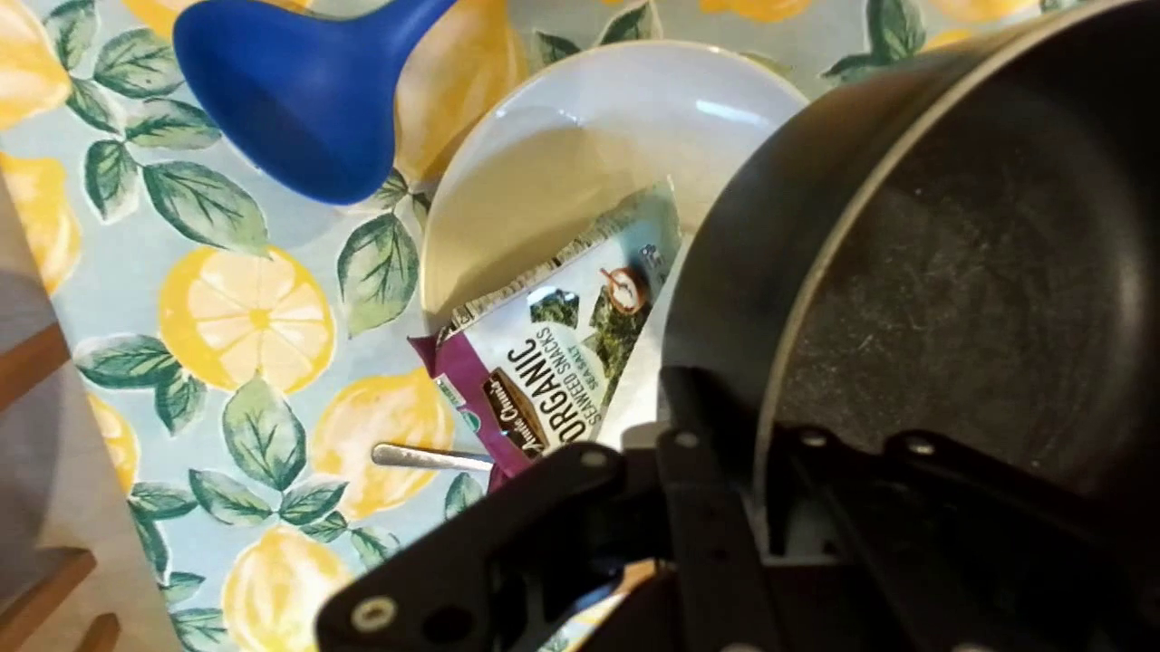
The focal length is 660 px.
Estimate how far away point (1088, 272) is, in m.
0.19
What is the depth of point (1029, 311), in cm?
19.9
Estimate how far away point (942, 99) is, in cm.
11.1
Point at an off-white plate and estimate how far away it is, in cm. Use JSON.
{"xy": [646, 111], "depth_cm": 30.9}
